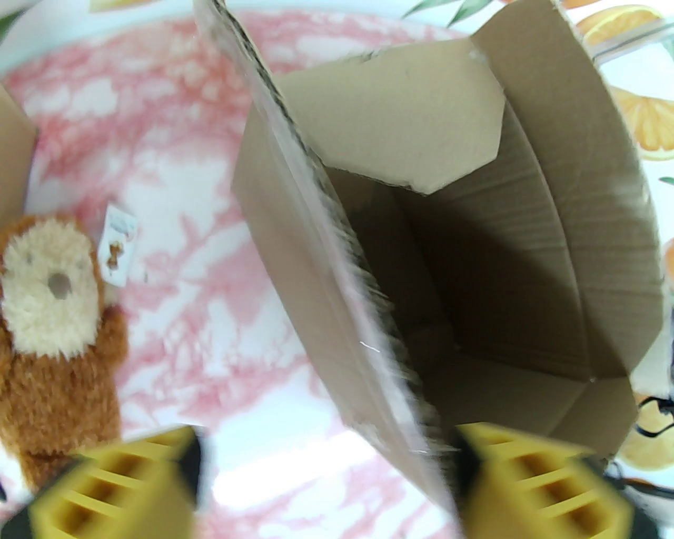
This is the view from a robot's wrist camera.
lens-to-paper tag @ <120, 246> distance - 22.5 cm
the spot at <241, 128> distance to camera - 27.5 cm
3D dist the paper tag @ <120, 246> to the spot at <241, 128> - 13.8 cm
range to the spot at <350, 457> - 29.5 cm
